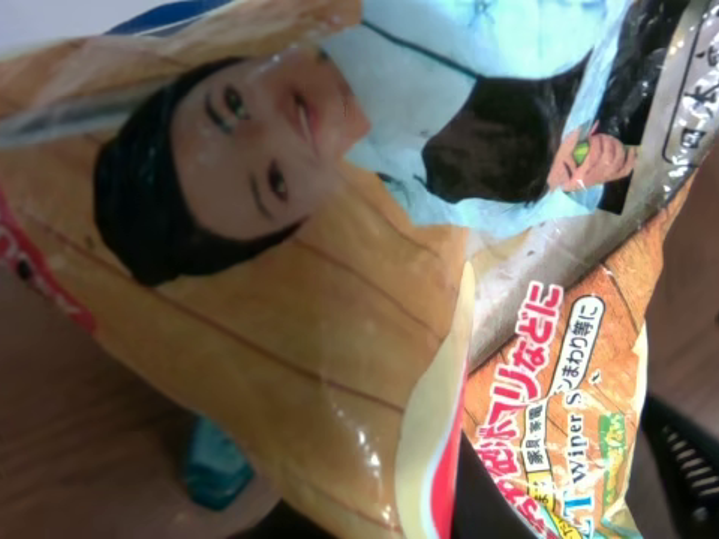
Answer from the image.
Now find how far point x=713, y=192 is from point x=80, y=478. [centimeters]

About 83.5 cm

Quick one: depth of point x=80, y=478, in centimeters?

About 32.5 cm

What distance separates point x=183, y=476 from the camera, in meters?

About 0.340 m

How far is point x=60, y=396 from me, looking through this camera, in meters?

About 0.347 m

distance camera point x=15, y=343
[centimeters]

About 35.7 cm

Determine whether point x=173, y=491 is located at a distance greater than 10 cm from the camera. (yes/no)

Yes

